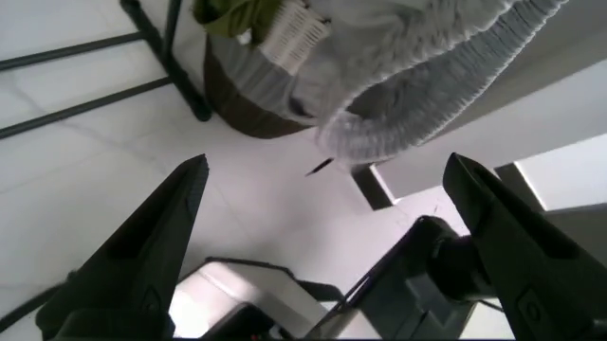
Prompt: What's the depth to the spot at pixel (91, 232), in m?
Response: about 0.649 meters

Prompt: Farther one, the spot at pixel (119, 150) or the spot at pixel (435, 284)?
Response: the spot at pixel (119, 150)

Prompt: what is distance of the spot at pixel (30, 282) to the camera
Measure in m.
Response: about 0.580 meters

